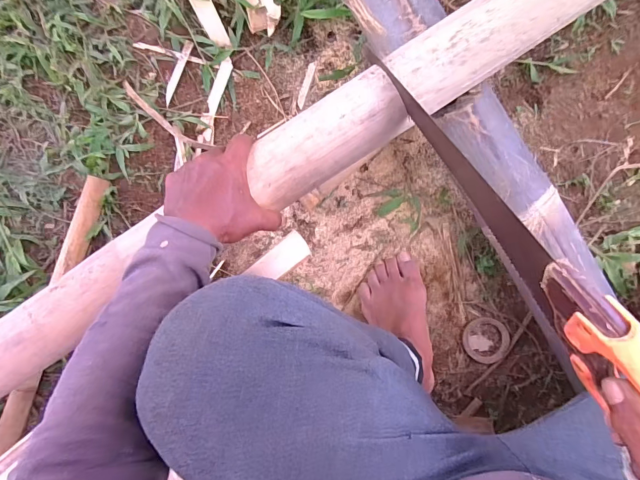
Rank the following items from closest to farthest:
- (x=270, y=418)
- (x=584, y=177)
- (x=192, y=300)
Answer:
1. (x=270, y=418)
2. (x=192, y=300)
3. (x=584, y=177)

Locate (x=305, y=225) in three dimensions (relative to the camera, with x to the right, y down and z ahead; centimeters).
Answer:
(-2.4, -2.3, 59.6)

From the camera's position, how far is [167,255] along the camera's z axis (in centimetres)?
31.0

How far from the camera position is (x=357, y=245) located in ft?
1.92

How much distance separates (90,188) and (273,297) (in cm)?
49.3

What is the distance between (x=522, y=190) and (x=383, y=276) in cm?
22.7

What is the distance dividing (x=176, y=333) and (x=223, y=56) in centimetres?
54.2

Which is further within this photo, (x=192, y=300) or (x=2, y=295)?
(x=2, y=295)

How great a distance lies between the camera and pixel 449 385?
1.862ft

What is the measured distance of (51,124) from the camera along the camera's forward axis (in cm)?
61.5

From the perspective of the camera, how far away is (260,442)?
0.22 meters

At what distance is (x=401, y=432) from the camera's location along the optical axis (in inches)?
10.98

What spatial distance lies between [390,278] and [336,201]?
5.98 inches

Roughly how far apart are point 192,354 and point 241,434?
55 mm

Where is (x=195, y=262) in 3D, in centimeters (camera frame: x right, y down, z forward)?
(-11.2, 2.0, 32.3)

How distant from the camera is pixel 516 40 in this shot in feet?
1.29

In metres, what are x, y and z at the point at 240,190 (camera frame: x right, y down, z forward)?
(-0.083, -0.052, 0.373)

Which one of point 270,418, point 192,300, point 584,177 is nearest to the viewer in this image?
point 270,418

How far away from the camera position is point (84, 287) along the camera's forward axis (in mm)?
417

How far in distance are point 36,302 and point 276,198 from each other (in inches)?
12.41

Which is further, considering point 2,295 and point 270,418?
point 2,295

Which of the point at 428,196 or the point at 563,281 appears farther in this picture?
the point at 428,196

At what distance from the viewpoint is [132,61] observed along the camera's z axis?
61.2cm
